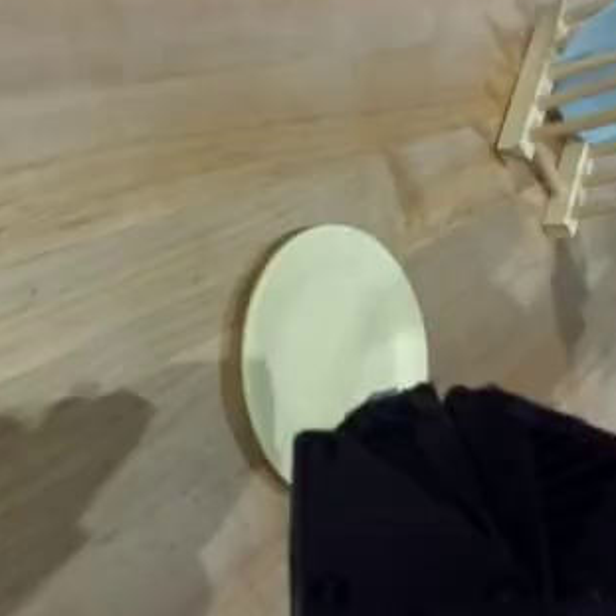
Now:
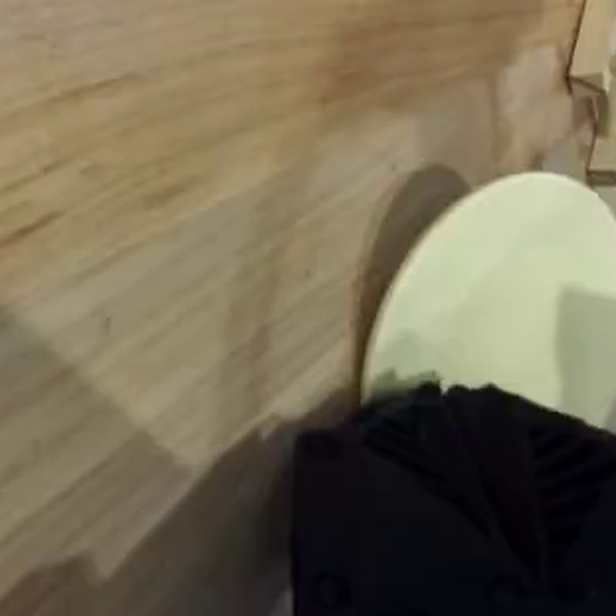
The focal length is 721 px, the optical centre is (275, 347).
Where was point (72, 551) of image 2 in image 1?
[10, 417]
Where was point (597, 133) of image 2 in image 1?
[549, 193]
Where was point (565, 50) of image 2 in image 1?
[490, 129]
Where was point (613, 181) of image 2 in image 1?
[567, 233]
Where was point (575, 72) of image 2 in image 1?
[503, 146]
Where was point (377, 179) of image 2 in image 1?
[263, 221]
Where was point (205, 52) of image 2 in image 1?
[104, 144]
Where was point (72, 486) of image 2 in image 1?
[10, 379]
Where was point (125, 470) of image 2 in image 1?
[48, 378]
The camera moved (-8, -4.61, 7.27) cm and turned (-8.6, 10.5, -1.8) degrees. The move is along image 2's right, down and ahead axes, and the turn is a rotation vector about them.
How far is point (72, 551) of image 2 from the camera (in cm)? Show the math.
Match in image 1: (10, 417)
Lens distortion: small
Without the rotation = (10, 417) rotated by (8.6, -10.5, 1.8) degrees = (-153, 298)
Shift in y = 298 − 551 = -253 px
Pixels from centre = 298 − 347 = -49 px
Depth = (focal length × move down − pixels from centre × move ahead) ÷ shift = (721 × (-4.61) − (-49) × 7.27) ÷ (-253) = (-3323.81 − (-356.23)) ÷ (-253) = -2967.58 ÷ (-253) = 11.7 cm
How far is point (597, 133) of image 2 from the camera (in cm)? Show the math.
Match in image 1: (549, 193)
Lens distortion: small
Without the rotation = (549, 193) rotated by (8.6, -10.5, 1.8) degrees = (420, 93)
Shift in x = 420 − 597 = -177 px
Pixels from centre = 420 − 275 = 145 px
Depth = (focal length × move right − pixels from centre × move ahead) ÷ shift = (721 × (-8) − 145 × 7.27) ÷ (-177) = (-5768 − 1054.15) ÷ (-177) = -6822.15 ÷ (-177) = 38.5 cm
